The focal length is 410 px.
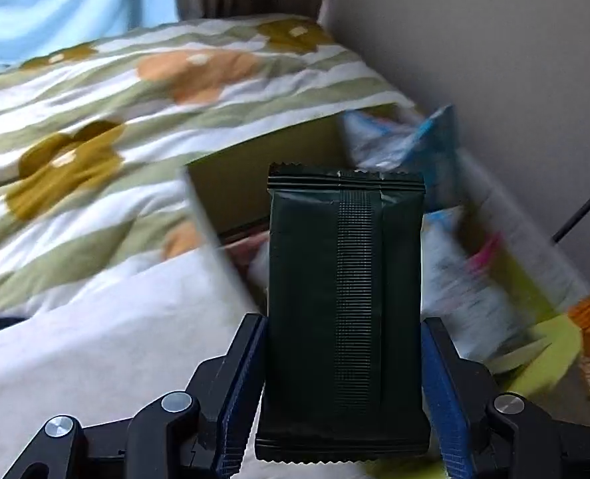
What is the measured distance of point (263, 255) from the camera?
27.1 cm

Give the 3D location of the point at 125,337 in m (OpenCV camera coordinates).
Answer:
(-0.166, 0.095, 0.366)

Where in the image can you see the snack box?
(279, 154)

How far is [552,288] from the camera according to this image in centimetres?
31.4

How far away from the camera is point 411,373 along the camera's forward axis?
0.11 meters

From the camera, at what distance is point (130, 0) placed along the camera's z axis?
1.21 metres

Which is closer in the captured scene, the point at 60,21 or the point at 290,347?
the point at 290,347

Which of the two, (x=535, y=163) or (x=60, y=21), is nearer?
(x=535, y=163)

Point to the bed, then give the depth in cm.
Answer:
(12, 136), 72.6 cm

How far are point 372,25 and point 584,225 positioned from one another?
0.89 meters

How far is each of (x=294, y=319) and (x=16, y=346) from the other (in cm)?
38.1

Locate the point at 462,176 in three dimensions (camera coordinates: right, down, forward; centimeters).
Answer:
(16.1, -6.1, 36.9)

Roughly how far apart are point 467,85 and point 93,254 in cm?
93.6

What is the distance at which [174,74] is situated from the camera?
2.862 feet

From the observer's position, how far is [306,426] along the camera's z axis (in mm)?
107

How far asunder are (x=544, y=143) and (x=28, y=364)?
1.00m

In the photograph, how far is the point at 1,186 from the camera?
2.219 ft

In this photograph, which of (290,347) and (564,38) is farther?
(564,38)

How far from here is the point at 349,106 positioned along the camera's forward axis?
0.94 metres
